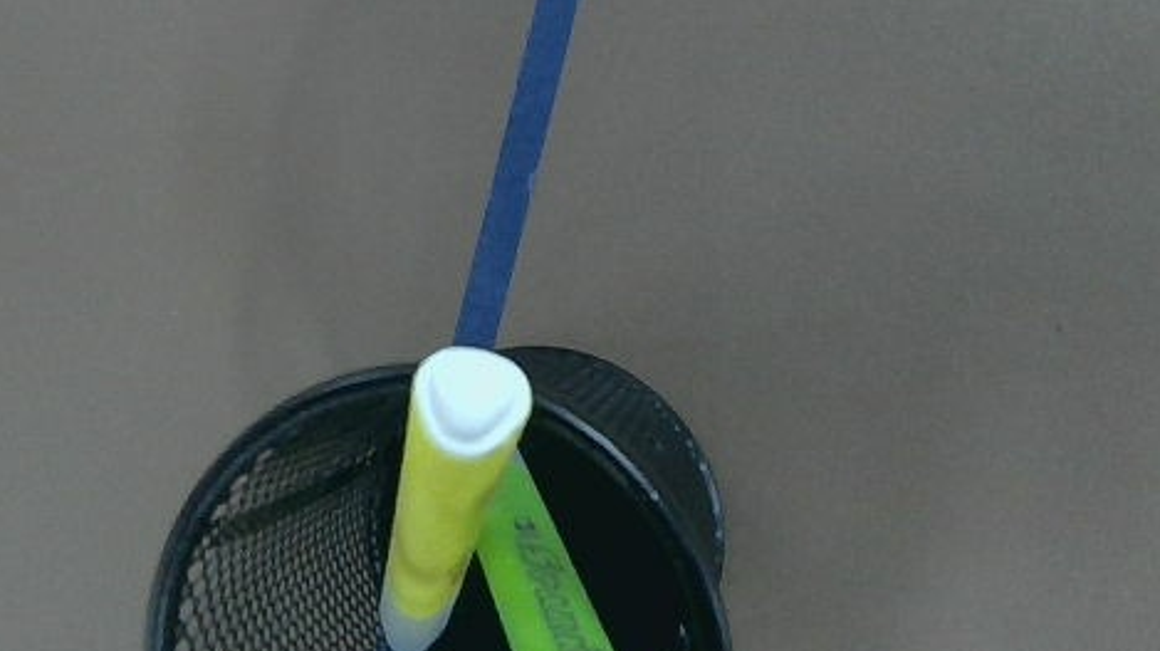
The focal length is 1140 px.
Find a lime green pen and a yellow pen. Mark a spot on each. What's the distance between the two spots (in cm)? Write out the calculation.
Lime green pen: at (557, 617), depth ≈ 17.6 cm
Yellow pen: at (436, 506), depth ≈ 17.2 cm
Difference across the image ≈ 2.6 cm
Depth difference = 17.6 - 17.2 = 0.4 cm
Distance = sqrt(difference across the image^2 + depth difference^2) = sqrt(2.6^2 + 0.4^2) = 2.6 cm
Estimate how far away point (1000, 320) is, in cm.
24.4
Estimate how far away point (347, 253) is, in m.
0.276
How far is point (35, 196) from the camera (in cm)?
29.5
